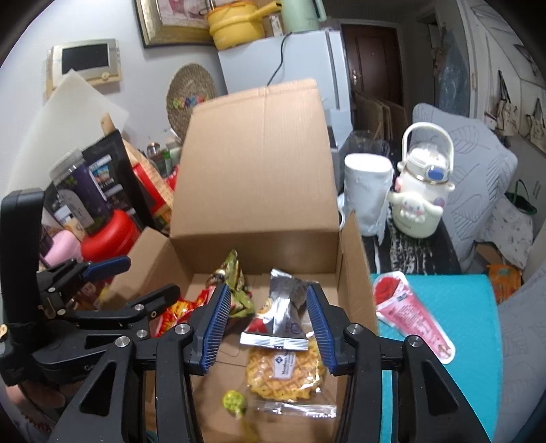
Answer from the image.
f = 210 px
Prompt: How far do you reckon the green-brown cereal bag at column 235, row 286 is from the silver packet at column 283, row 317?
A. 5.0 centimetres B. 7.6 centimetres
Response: B.

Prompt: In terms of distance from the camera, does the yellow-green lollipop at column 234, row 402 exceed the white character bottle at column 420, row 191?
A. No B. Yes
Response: A.

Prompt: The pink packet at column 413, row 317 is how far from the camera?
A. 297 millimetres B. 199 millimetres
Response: B.

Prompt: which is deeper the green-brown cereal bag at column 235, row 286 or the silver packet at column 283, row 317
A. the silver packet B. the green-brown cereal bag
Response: B.

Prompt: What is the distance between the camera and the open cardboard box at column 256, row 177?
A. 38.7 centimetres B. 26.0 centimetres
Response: B.

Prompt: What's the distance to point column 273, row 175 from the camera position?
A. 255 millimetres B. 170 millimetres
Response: A.

